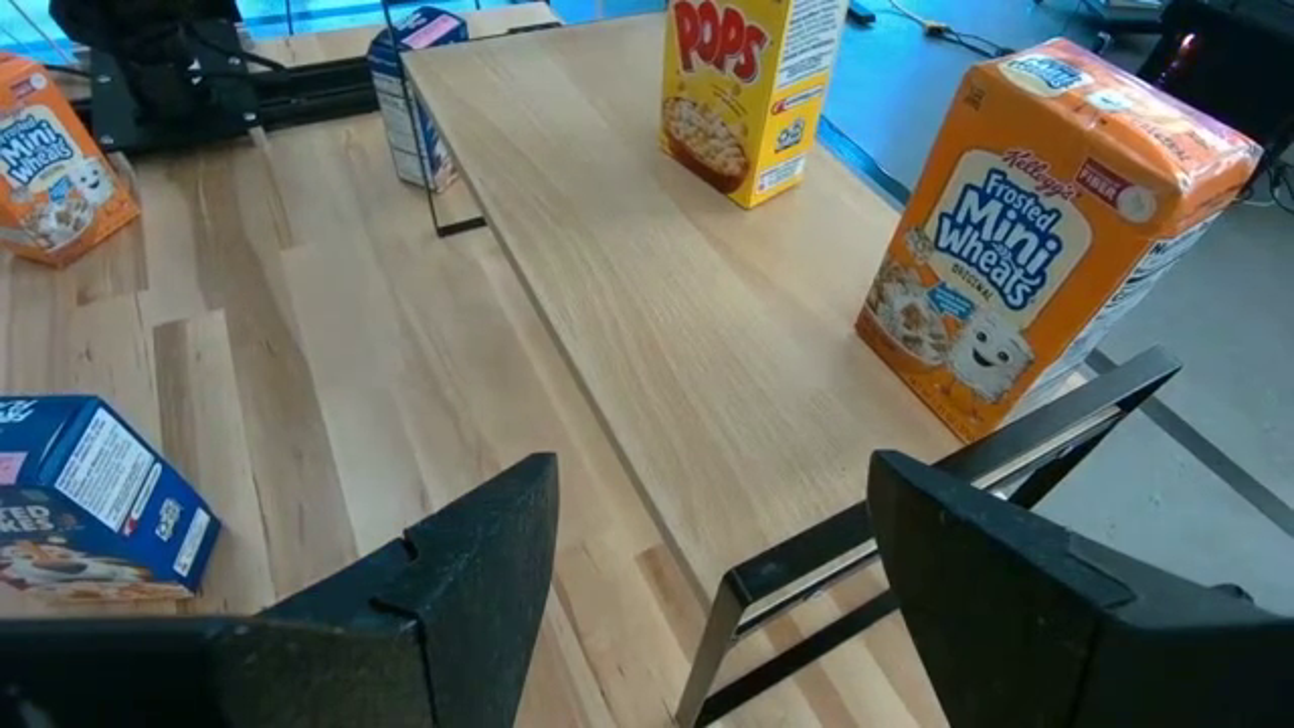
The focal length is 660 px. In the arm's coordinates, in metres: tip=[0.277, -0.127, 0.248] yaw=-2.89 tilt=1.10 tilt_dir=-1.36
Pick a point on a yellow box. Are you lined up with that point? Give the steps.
Yellow box: pixel (749, 47)
Where the gripper would land if lowered vertically: below the image
Gap right in the image ≈ 0.030 m
Gap up in the image ≈ 0.232 m
Image right, in the arm's axes = (cos(yaw), sin(yaw)) = (cos(-2.89), sin(-2.89)) = (-0.969, -0.249)
Image up, in the arm's axes = (-sin(yaw), cos(yaw)) = (0.249, -0.969)
Move = gap right * image right + gap up * image up = 0.030 * (-0.969, -0.249) + 0.232 * (0.249, -0.969) = (0.029, -0.232) m
Target = tip + move = (0.277, -0.127) + (0.029, -0.232) = (0.306, -0.359) m
Length of the move = sqrt(0.029^2 + (-0.232)^2) = 0.234 m
Lined up (within 0.02 m)? 0.234 >= 0.02, so no
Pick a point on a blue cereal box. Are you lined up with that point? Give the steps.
Blue cereal box: pixel (110, 526)
Where the gripper would land if lowered vertically: below the image
Gap right in the image ≈ -0.233 m
Gap up in the image ≈ 0.073 m
Image right, in the arm's axes = (cos(yaw), sin(yaw)) = (cos(-2.89), sin(-2.89)) = (-0.969, -0.249)
Image up, in the arm's axes = (-sin(yaw), cos(yaw)) = (0.249, -0.969)
Move = gap right * image right + gap up * image up = -0.233 * (-0.969, -0.249) + 0.073 * (0.249, -0.969) = (0.244, -0.013) m
Target = tip + move = (0.277, -0.127) + (0.244, -0.013) = (0.521, -0.140) m
Length of the move = sqrt(0.244^2 + (-0.013)^2) = 0.244 m
Lined up (within 0.02 m)? 0.244 >= 0.02, so no
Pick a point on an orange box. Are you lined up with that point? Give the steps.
Orange box: pixel (1084, 174)
Where the gripper would land if lowered vertically: below the image
Gap right in the image ≈ 0.109 m
Gap up in the image ≈ 0.102 m
Image right, in the arm's axes = (cos(yaw), sin(yaw)) = (cos(-2.89), sin(-2.89)) = (-0.969, -0.249)
Image up, in the arm's axes = (-sin(yaw), cos(yaw)) = (0.249, -0.969)
Move = gap right * image right + gap up * image up = 0.109 * (-0.969, -0.249) + 0.102 * (0.249, -0.969) = (-0.080, -0.126) m
Target = tip + move = (0.277, -0.127) + (-0.080, -0.126) = (0.197, -0.253) m
Length of the move = sqrt((-0.080)^2 + (-0.126)^2) = 0.149 m
Lined up (within 0.02 m)? 0.149 >= 0.02, so no
